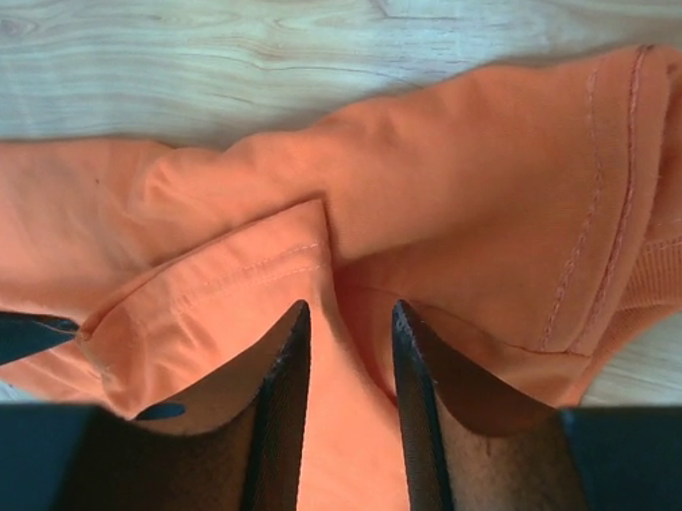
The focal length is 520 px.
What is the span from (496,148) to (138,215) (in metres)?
0.150

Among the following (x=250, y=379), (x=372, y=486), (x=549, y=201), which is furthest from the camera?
(x=372, y=486)

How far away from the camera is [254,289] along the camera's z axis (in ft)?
0.576

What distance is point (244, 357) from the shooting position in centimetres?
10.2

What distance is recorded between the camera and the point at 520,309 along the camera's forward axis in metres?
0.129

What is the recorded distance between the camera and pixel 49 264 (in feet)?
0.957

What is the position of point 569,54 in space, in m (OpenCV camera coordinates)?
(0.048, -0.042, 0.107)

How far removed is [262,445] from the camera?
2.80 inches

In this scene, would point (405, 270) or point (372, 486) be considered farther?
point (372, 486)

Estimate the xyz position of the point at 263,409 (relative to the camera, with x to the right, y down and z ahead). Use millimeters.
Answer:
(-11, 22, 77)

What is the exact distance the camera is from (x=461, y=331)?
0.464 feet

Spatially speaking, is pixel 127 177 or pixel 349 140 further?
pixel 127 177

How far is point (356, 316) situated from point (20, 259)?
0.246m

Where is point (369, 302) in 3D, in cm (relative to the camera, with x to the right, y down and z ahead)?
(0.9, 1.4, 15.7)

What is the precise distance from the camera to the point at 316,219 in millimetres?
150

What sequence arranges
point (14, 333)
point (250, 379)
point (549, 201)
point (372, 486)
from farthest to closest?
point (14, 333) > point (372, 486) > point (549, 201) > point (250, 379)

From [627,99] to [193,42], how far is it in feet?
0.413

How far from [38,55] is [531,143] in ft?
0.656

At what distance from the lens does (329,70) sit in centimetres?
14.1

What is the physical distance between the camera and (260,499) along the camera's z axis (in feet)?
0.232

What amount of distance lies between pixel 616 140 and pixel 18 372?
0.379 m

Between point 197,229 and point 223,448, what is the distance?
0.151 metres
